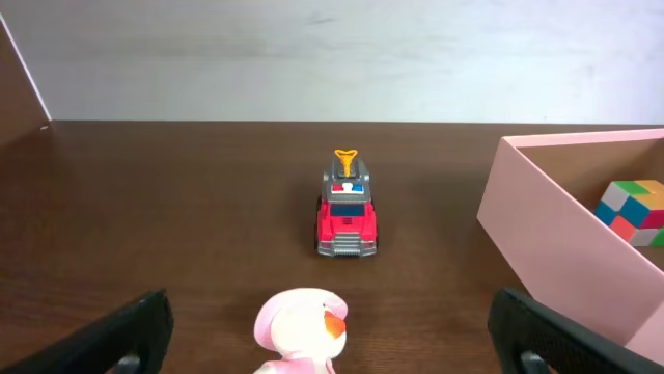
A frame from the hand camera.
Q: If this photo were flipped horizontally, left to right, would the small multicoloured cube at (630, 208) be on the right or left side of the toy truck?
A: Left.
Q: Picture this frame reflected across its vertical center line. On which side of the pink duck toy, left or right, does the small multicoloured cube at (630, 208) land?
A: Left.
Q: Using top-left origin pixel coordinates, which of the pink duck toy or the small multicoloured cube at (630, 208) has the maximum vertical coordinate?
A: The pink duck toy.
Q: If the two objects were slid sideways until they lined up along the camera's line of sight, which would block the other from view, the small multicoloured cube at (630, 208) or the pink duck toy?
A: The pink duck toy.
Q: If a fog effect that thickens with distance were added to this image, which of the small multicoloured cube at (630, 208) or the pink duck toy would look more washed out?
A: The small multicoloured cube.
